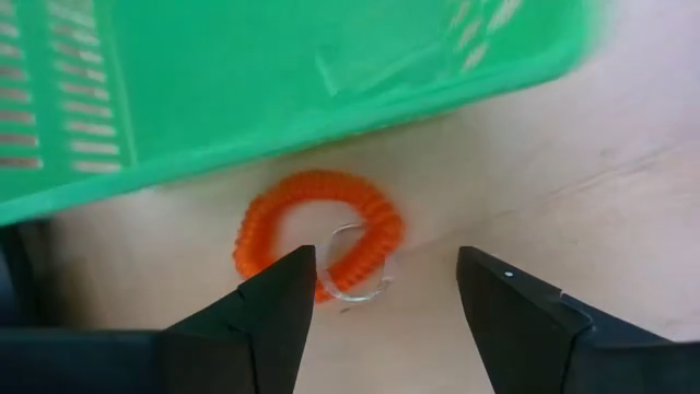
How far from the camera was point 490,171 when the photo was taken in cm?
11.0

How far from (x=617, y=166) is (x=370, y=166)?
0.073 metres

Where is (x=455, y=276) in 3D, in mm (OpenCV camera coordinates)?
(32, 24, 112)

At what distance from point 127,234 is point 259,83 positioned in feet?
0.262

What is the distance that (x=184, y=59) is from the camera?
0.438 feet

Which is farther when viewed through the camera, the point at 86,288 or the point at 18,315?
the point at 86,288

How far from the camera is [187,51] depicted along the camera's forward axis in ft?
0.437

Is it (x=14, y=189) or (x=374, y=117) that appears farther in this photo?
(x=14, y=189)

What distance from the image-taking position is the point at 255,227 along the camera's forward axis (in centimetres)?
12.4

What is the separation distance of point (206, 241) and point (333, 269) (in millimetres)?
51

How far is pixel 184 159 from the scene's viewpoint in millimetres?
68

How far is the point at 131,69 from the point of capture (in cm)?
13.8

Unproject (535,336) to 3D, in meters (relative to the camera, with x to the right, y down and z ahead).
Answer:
(0.035, 0.026, 0.068)

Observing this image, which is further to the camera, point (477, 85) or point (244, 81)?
point (244, 81)

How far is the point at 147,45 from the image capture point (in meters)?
0.137

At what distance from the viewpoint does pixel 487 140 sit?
11.0 cm

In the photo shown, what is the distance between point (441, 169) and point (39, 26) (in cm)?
14.1
